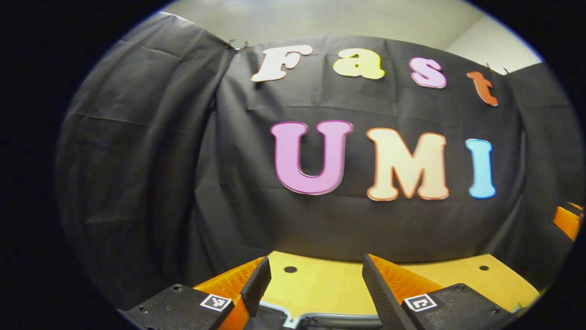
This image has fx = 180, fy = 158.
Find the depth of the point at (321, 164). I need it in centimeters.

The camera is 65.8 centimeters from the point at (321, 164).

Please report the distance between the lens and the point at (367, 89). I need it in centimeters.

Roughly 63.4 centimeters.

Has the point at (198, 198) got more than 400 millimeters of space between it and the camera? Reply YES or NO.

YES

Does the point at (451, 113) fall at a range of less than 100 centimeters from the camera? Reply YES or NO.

YES

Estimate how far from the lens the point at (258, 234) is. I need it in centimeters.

Its depth is about 74.6 centimeters.

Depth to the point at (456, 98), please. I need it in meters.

About 0.504 meters from the camera.

